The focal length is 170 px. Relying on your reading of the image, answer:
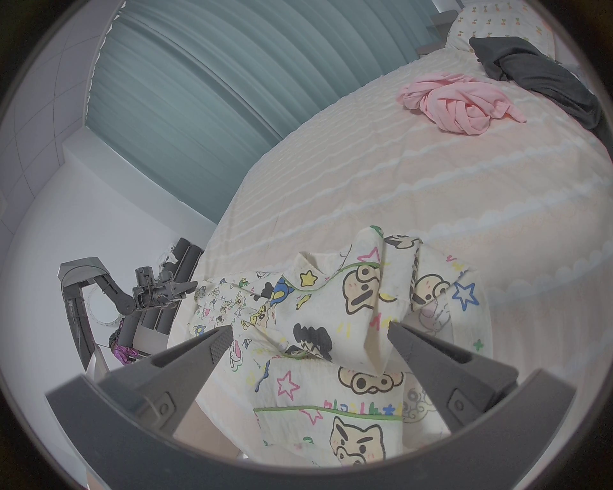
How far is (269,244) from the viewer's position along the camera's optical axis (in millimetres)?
348

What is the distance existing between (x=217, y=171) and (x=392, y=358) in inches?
78.07

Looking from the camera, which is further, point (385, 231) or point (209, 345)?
point (385, 231)

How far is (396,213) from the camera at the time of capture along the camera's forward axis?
0.607 feet

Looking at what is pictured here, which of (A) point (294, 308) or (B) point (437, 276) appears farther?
(A) point (294, 308)

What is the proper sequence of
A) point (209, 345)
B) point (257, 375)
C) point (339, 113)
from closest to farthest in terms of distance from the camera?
point (209, 345)
point (257, 375)
point (339, 113)

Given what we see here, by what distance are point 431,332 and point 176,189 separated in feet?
8.319

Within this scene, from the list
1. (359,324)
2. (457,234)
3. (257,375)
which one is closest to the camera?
(359,324)

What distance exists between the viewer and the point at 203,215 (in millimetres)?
2112

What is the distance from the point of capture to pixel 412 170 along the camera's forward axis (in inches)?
7.89

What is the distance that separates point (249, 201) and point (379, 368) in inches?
28.80

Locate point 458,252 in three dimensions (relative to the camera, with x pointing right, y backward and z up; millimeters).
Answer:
(140, -119, -6)

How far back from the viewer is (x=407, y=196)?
0.611ft

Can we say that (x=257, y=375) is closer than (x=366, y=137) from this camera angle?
Yes

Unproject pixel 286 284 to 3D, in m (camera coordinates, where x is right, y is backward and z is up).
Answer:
(-0.024, -0.195, -0.047)

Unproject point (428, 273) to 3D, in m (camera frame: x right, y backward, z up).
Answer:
(0.096, -0.111, -0.022)

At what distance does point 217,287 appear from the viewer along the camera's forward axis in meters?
0.404

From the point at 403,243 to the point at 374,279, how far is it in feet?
0.164

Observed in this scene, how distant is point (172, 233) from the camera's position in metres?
1.780

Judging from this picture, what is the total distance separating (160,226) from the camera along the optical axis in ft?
5.486

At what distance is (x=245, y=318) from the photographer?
262 millimetres

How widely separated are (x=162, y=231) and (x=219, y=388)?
2.276 m

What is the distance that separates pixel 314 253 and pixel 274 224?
18.3cm
